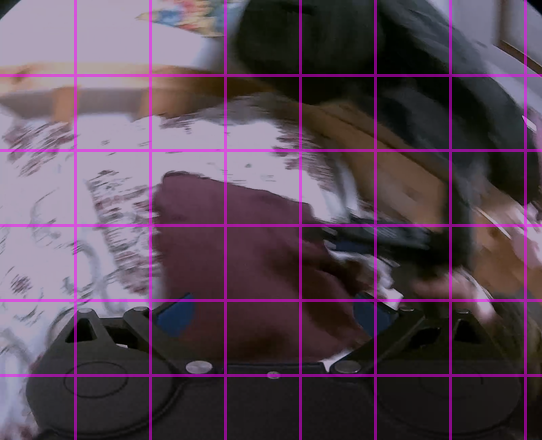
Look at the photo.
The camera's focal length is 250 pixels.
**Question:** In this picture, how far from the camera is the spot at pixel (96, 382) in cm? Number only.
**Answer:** 4.3

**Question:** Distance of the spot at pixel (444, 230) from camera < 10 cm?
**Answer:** no

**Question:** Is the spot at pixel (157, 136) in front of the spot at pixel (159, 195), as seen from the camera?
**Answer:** no

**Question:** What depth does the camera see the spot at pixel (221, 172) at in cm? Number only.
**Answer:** 39.6

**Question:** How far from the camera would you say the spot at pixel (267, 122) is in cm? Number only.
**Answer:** 46.4

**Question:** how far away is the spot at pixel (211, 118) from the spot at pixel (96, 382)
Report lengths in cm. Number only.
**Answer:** 49.7

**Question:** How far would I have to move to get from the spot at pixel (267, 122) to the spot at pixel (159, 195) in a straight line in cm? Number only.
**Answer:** 26.9

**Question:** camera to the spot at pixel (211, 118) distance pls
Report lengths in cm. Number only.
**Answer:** 45.6

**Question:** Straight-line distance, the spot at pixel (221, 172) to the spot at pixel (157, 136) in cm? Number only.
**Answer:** 14.6

